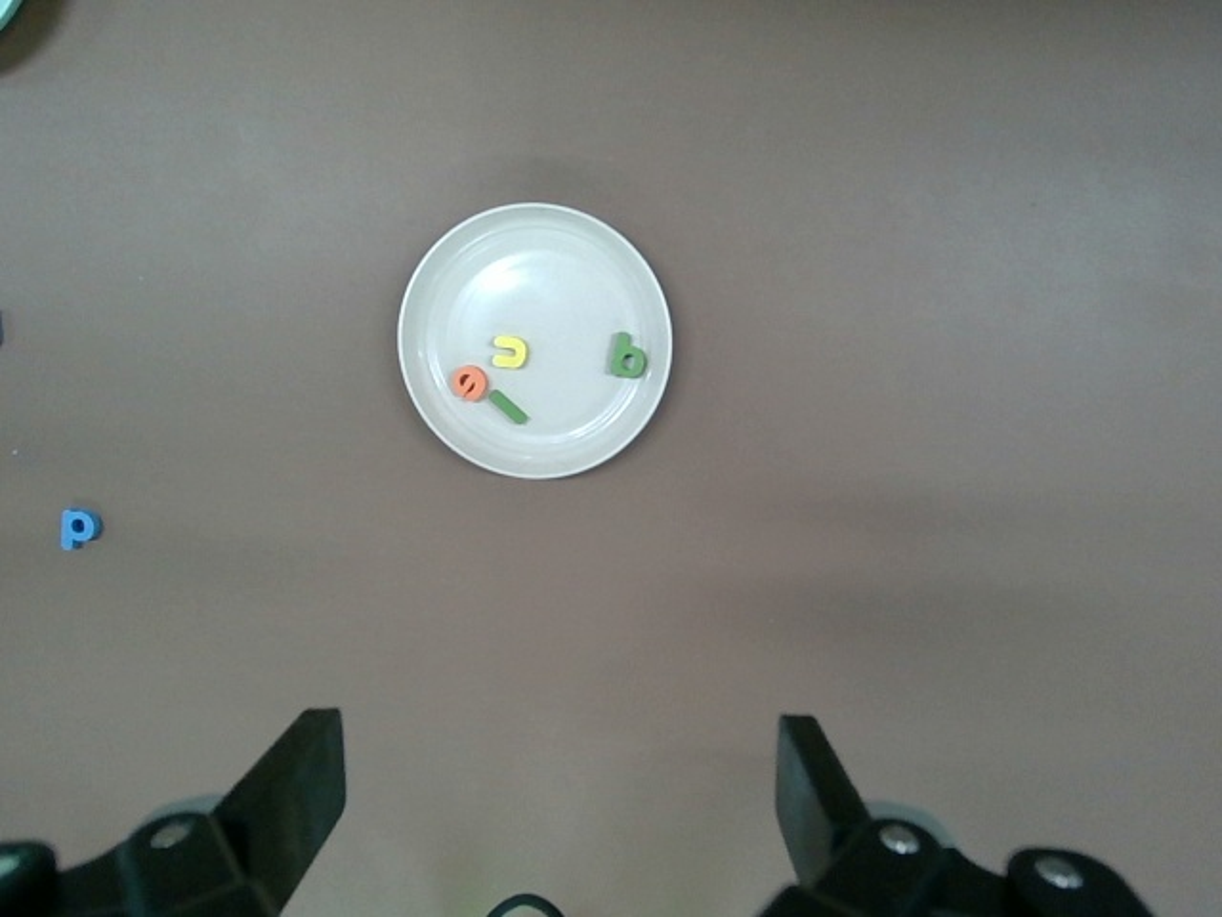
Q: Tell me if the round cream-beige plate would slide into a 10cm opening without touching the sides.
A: no
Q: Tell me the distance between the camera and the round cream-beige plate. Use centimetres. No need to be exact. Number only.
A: 54
